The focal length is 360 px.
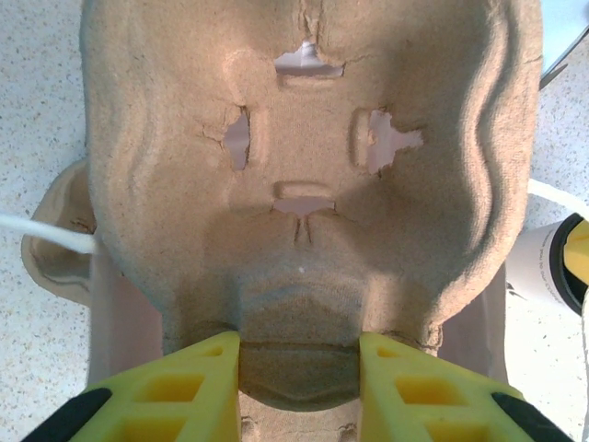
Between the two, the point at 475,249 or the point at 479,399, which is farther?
the point at 475,249

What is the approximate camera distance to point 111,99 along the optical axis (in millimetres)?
80

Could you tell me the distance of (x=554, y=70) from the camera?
0.400m

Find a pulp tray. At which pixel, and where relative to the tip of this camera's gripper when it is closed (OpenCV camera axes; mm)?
(304, 184), offset (2, -46, 27)

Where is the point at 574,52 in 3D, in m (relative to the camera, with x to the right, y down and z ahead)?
(0.322, -0.193, 0.407)

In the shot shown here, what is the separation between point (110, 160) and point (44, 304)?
1.120 feet

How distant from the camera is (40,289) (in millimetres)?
344

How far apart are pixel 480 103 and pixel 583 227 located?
9.41 inches

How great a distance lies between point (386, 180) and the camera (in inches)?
4.54

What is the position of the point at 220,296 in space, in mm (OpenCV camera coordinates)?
(-19, 19, 92)

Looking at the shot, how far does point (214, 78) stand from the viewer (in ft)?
0.341

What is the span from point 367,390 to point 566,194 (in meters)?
0.425

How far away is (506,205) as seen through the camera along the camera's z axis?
0.082 metres

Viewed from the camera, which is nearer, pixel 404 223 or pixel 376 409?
pixel 376 409

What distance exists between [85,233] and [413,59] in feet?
0.936

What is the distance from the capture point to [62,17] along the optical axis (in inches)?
15.13

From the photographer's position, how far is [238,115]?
118 millimetres

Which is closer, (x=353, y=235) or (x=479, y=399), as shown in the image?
(x=479, y=399)
